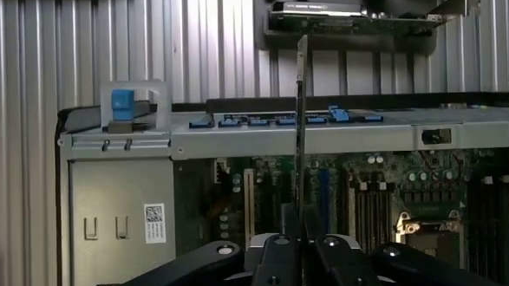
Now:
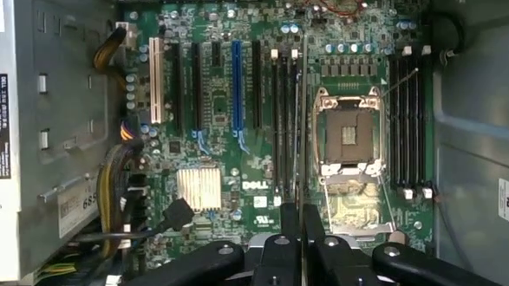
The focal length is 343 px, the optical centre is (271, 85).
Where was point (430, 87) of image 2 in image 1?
[507, 210]
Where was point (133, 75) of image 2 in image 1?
[227, 205]
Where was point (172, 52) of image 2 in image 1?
[264, 182]
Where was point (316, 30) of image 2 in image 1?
[398, 157]
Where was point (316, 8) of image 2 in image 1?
hidden
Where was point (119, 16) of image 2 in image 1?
hidden
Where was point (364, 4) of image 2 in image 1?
hidden
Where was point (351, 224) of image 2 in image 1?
out of view
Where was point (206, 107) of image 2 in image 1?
hidden
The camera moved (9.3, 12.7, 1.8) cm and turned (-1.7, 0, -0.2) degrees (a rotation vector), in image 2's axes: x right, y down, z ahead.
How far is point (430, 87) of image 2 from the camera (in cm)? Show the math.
In image 1: (507, 210)
Lens distortion: small
Without the rotation = (507, 210) rotated by (1.7, 0, 0.2) degrees = (504, 199)
Disparity in y = 199 − 87 = 112 px
Pixels from centre = 199 − 85 = 114 px
Depth = (focal length × move down − pixels from centre × move ahead) / disparity = (343 × 12.7 − 114 × 1.8) / 112 = (4356.1 − 205.2) / 112 = 4150.9 / 112 = 37.1 cm
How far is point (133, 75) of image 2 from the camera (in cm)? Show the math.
In image 1: (227, 205)
Lens distortion: small
Without the rotation = (227, 205) rotated by (1.7, 0, 0.2) degrees = (227, 194)
Disparity in y = 194 − 75 = 119 px
Pixels from centre = 194 − 85 = 109 px
Depth = (focal length × move down − pixels from centre × move ahead) / disparity = (343 × 12.7 − 109 × 1.8) / 119 = (4356.1 − 196.2) / 119 = 4159.9 / 119 = 35.0 cm
